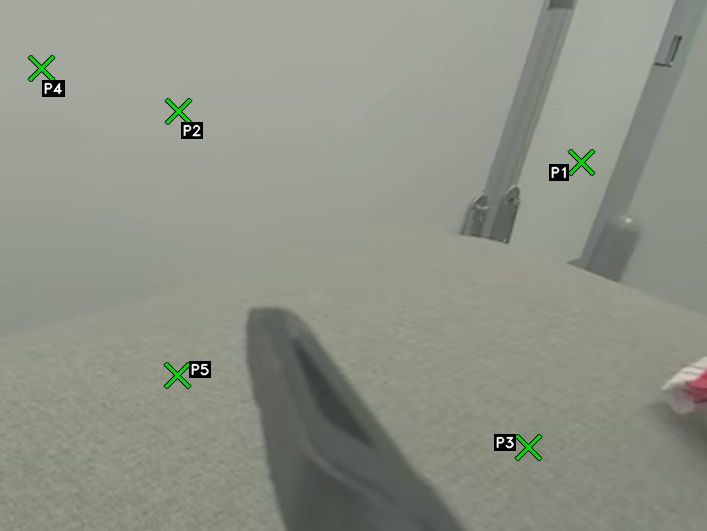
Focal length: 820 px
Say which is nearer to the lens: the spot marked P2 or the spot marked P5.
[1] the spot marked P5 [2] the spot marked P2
[1]
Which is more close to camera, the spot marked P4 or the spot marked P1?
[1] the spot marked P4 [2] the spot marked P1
[1]
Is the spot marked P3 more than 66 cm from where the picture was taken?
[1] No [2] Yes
[1]
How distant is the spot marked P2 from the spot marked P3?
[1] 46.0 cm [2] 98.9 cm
[1]
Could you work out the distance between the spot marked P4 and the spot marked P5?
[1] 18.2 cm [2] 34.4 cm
[2]
